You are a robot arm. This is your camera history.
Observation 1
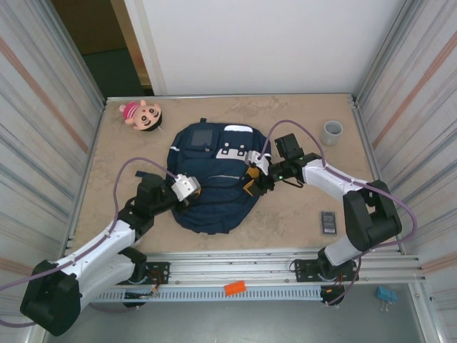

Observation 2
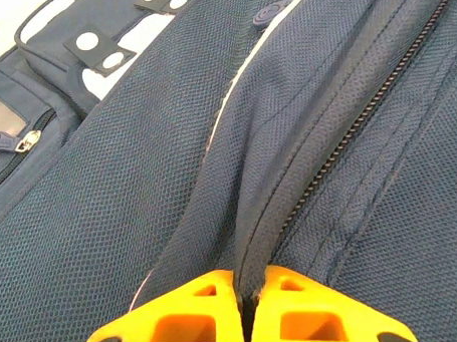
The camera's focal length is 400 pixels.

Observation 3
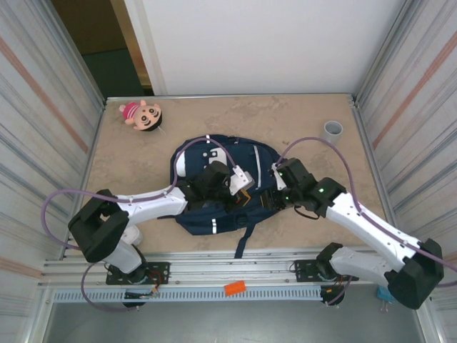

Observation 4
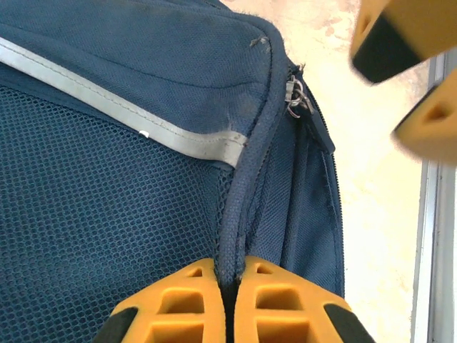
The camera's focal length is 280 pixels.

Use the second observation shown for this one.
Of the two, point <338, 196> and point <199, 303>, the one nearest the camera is point <199, 303>.
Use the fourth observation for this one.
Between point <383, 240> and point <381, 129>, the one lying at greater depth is point <381, 129>.
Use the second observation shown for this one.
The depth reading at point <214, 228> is 11.2 centimeters.
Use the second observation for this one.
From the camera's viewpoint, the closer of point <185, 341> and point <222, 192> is point <185, 341>.
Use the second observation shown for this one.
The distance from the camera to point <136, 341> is 6.5 centimeters.
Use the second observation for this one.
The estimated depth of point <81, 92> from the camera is 23.2 centimeters.
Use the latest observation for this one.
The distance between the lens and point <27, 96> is 14.9 centimeters.
